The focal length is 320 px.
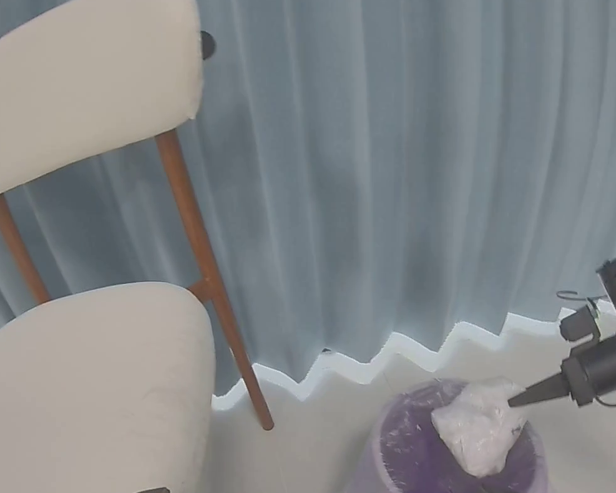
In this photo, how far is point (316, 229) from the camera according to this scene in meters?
0.70

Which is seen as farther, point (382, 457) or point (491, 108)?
point (491, 108)

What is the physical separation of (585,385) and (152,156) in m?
0.66

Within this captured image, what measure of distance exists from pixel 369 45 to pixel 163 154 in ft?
1.19

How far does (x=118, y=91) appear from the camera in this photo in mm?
308

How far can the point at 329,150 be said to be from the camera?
23.89 inches

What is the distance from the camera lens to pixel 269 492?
1.655 ft

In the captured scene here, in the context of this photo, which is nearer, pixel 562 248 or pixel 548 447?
pixel 548 447

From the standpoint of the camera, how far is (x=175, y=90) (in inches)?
11.61

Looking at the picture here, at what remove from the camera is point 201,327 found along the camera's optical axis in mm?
310

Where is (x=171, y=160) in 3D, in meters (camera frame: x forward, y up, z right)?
(0.400, 0.114, -0.170)

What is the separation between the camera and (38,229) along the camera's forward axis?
0.49 meters

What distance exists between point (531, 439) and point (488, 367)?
1.562 ft

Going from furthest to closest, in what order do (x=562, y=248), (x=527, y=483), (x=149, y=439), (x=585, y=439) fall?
1. (x=562, y=248)
2. (x=585, y=439)
3. (x=527, y=483)
4. (x=149, y=439)

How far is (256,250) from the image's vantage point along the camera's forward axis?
2.090 ft

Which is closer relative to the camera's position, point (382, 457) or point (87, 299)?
point (382, 457)

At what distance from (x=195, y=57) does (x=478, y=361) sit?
0.89 metres

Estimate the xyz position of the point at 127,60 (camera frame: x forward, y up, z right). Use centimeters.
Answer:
(28.9, 19.4, -17.5)

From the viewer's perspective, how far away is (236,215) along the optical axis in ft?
2.08

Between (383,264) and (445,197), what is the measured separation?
19.2 cm

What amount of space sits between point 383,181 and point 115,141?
45.8 centimetres

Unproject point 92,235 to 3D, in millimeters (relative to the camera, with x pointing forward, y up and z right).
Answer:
(571, 40, -416)

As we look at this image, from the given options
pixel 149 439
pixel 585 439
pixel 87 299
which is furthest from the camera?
pixel 585 439
